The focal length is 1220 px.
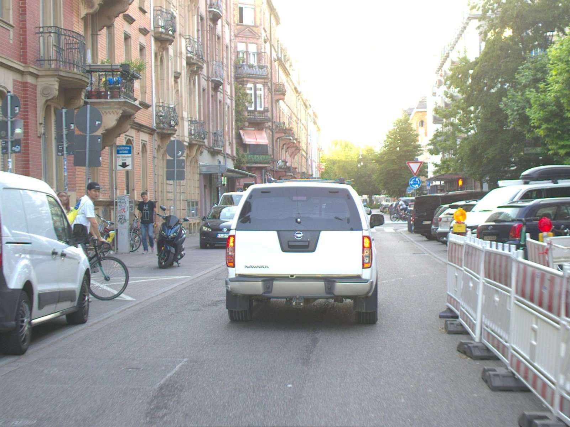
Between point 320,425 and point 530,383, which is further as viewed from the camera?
point 530,383

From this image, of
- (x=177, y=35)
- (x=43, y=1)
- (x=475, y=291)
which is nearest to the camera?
(x=475, y=291)

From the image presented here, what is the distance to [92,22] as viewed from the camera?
33018 mm

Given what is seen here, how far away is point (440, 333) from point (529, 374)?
5.10 meters

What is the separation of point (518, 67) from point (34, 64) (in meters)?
37.4

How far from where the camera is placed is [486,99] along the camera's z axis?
61135 mm

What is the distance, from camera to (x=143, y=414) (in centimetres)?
880

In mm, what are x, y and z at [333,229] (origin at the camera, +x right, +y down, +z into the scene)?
(562, 179, 14052)

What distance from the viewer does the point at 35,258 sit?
39.5ft

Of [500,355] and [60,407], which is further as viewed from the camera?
[500,355]

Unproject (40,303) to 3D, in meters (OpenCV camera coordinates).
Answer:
(-2.45, 0.89, 12.18)

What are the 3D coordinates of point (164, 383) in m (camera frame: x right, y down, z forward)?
(-1.01, 1.41, 10.19)

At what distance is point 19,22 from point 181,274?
21.6 feet

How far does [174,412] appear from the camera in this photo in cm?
883

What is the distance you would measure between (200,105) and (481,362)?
1764 inches

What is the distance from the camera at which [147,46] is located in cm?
4204

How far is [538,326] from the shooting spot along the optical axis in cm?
919

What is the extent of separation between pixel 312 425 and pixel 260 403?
875 millimetres

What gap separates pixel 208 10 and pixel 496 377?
1946 inches

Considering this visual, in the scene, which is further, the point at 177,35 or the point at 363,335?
the point at 177,35

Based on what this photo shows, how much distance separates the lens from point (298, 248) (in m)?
14.1

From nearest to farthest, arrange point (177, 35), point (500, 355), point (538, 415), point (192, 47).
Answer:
point (538, 415) < point (500, 355) < point (177, 35) < point (192, 47)

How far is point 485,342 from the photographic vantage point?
12.3 m
